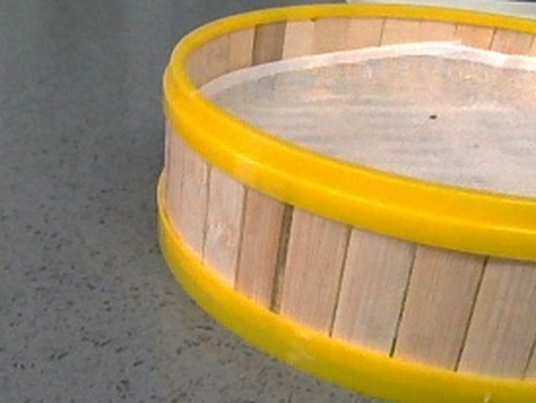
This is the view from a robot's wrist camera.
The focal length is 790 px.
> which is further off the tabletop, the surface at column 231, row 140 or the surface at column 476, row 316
surface at column 231, row 140
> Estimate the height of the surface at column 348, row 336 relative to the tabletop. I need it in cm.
1.8
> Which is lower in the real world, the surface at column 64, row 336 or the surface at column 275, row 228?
surface at column 64, row 336
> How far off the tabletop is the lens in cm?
14.5
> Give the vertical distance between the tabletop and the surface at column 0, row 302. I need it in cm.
0.0
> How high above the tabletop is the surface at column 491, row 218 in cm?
6.2
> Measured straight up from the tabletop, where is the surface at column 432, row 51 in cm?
4.9
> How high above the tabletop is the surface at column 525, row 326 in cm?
3.2
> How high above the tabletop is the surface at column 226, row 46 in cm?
5.8
